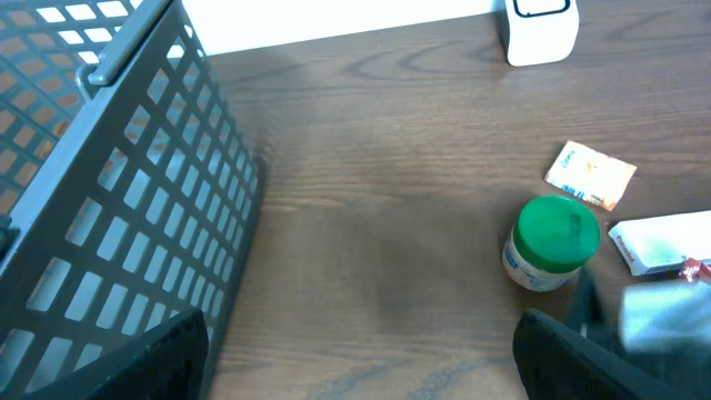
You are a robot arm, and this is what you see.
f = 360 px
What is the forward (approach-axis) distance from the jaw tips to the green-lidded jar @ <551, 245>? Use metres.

roughly 0.187 metres

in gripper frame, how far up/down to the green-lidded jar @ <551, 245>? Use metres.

0.096 metres down

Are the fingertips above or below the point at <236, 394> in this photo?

above

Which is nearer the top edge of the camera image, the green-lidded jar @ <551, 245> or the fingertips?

the green-lidded jar @ <551, 245>

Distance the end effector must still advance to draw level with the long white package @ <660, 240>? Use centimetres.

roughly 22.5 centimetres

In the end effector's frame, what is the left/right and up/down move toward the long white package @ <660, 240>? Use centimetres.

29.3 centimetres to the right, 11.5 centimetres down

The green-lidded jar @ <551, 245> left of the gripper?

nope

